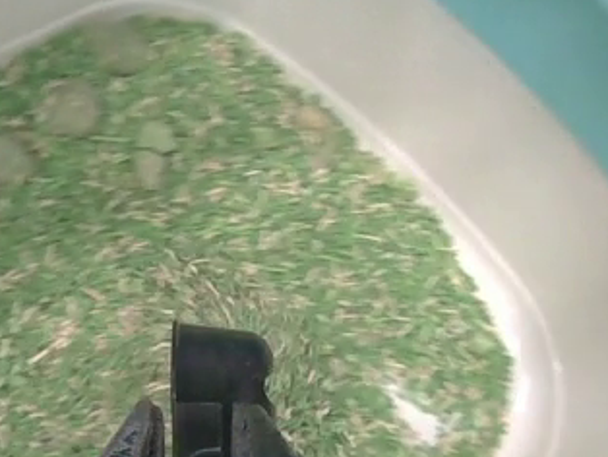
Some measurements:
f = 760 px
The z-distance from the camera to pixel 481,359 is 36.2 centimeters.
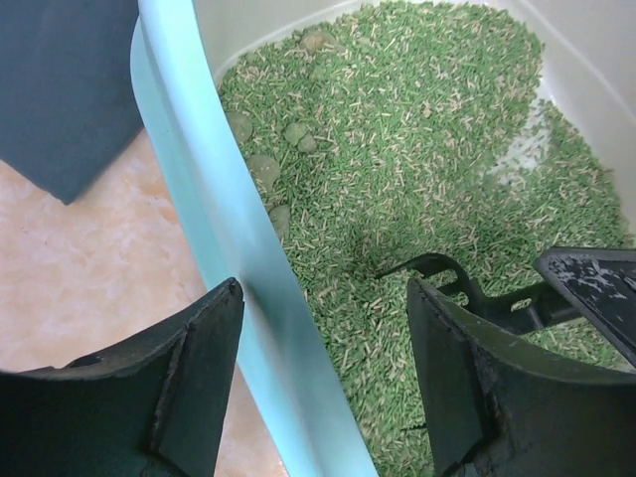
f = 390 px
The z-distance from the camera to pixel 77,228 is 28.2 centimeters.
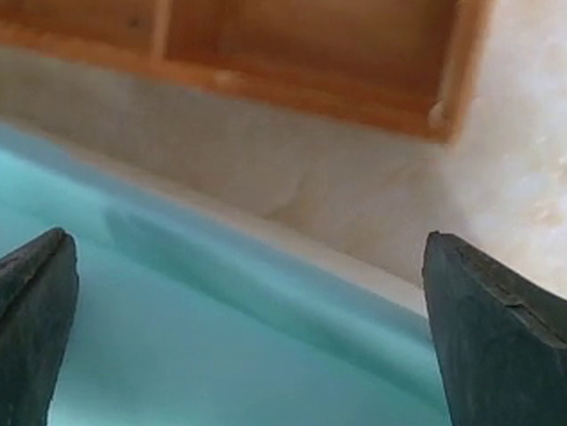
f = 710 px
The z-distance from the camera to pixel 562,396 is 8.6 centimeters.
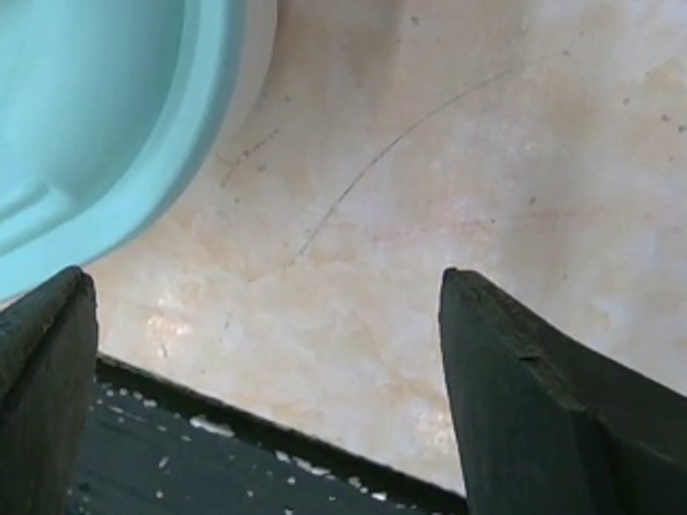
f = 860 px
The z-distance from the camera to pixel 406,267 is 30.1 centimeters.
